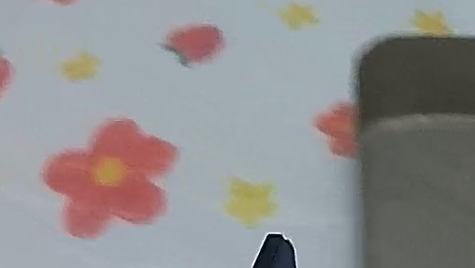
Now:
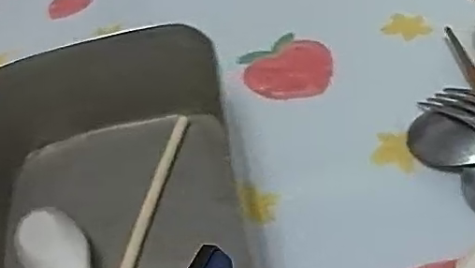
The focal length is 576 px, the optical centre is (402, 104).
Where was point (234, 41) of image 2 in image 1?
out of view
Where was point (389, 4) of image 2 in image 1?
out of view
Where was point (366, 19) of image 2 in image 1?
out of view
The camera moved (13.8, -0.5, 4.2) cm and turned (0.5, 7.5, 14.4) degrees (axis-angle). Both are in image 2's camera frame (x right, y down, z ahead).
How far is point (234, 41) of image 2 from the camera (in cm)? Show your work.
In image 1: out of view, so can't triangulate
Depth ≈ 31.8 cm
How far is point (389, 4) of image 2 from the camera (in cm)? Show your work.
In image 1: out of view, so can't triangulate
Depth ≈ 34.9 cm
